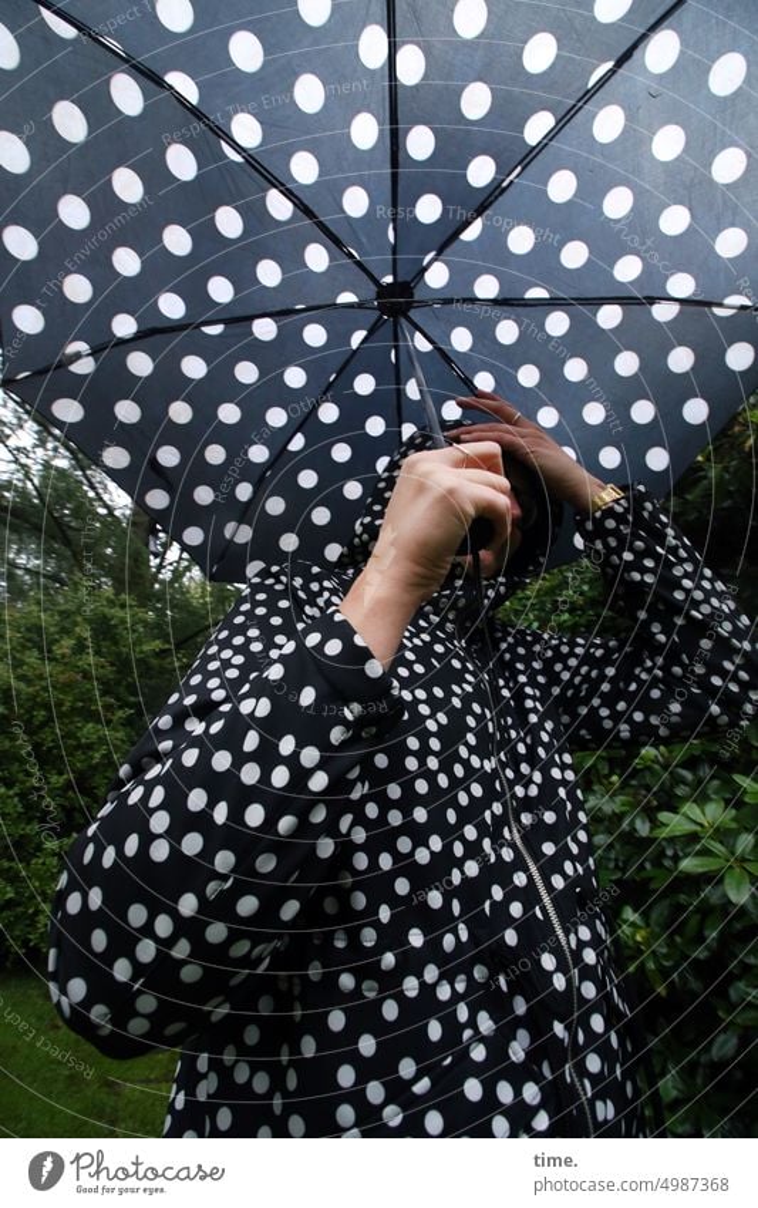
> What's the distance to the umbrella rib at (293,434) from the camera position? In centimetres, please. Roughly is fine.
About 83 centimetres from the camera.
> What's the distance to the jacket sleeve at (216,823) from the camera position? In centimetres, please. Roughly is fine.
About 48 centimetres from the camera.
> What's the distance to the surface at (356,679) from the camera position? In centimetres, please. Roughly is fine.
About 50 centimetres from the camera.
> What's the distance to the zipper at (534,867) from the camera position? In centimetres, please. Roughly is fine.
About 68 centimetres from the camera.
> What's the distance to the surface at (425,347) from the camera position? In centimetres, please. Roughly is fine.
About 81 centimetres from the camera.
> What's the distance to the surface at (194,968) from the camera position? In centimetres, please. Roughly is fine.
About 49 centimetres from the camera.
